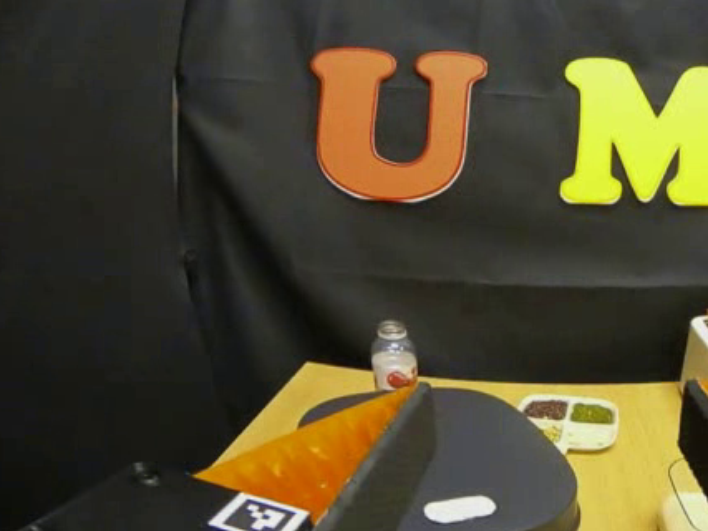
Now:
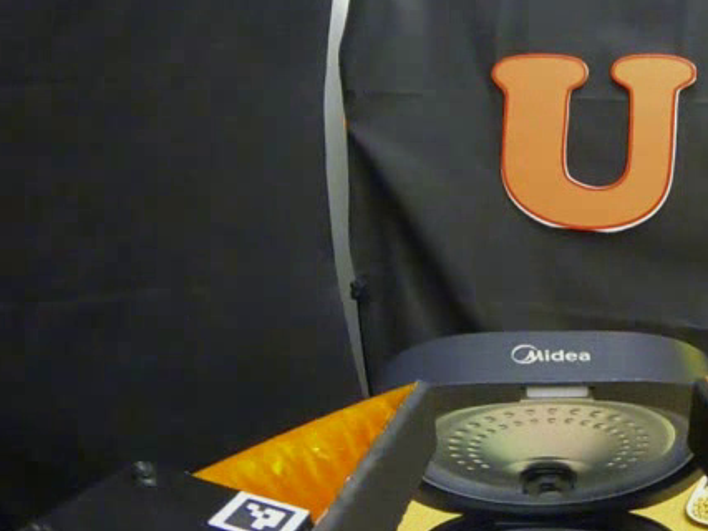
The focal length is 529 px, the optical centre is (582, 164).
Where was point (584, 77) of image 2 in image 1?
[392, 69]
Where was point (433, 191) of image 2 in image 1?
[257, 169]
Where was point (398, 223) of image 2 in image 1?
[222, 196]
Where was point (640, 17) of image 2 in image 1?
[443, 19]
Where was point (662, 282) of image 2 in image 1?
[457, 245]
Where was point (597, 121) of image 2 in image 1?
[402, 107]
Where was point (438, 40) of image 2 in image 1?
[264, 32]
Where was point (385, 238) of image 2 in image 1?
[210, 210]
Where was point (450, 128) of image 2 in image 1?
[272, 112]
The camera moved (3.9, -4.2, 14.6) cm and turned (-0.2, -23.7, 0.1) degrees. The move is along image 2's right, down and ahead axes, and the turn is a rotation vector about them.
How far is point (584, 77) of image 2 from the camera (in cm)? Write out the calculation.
Same point in image 1: (392, 69)
Lens distortion: too large to triangulate
Depth by eye ≈ 79.8 cm
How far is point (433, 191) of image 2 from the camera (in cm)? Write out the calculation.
Same point in image 1: (257, 169)
Lens distortion: too large to triangulate
Depth by eye ≈ 83.1 cm
